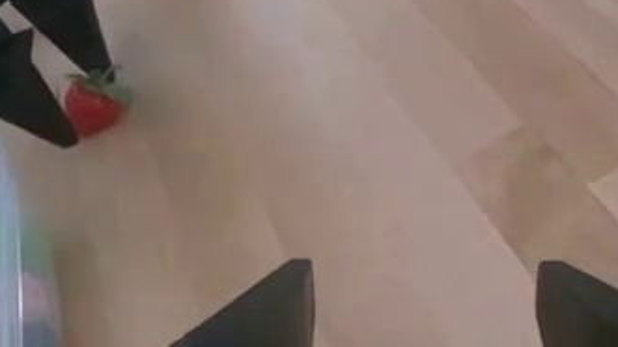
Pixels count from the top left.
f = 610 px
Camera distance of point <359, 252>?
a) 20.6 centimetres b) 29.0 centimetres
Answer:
b
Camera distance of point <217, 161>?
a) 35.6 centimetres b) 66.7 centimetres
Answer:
a
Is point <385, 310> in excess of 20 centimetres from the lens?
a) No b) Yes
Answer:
b
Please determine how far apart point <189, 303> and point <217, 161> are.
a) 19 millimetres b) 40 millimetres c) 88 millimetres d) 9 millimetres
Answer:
c
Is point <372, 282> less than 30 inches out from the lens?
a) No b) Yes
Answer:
b
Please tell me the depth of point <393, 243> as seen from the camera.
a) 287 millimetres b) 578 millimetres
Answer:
a
